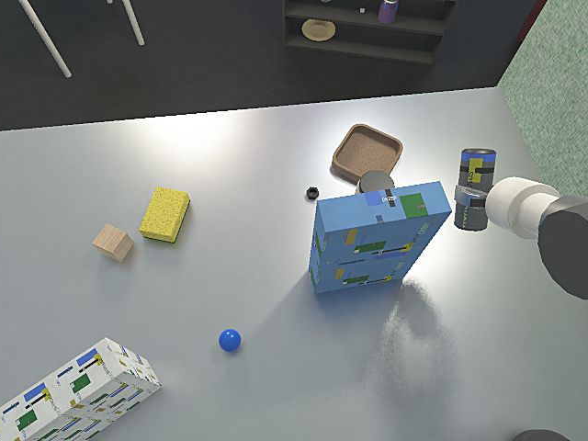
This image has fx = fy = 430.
Taking depth into account, what's the distance between the tray at (x=366, y=152) and the cube at (x=113, y=243), in m? 0.608 m
Which of the point at (x=395, y=86) and the tray at (x=366, y=152) is at the greater distance from the camera? The point at (x=395, y=86)
Next: the box at (x=374, y=234) or the point at (x=374, y=322), which is closer to the camera? The box at (x=374, y=234)
Find the distance between the cube at (x=113, y=243) and the camera. Measure in m. 0.871 m
